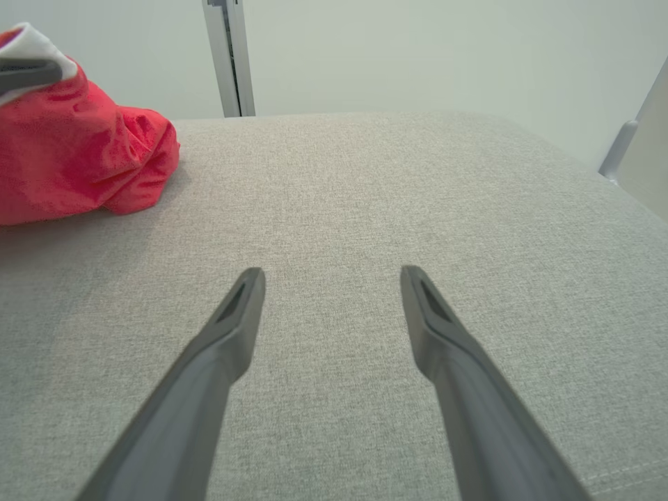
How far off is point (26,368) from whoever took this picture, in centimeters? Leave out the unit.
17.9
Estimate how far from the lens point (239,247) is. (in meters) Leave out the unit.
0.249
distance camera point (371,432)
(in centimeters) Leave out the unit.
17.5
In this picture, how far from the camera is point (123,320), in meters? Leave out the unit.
0.202
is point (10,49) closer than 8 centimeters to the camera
no
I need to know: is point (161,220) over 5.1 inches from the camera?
yes
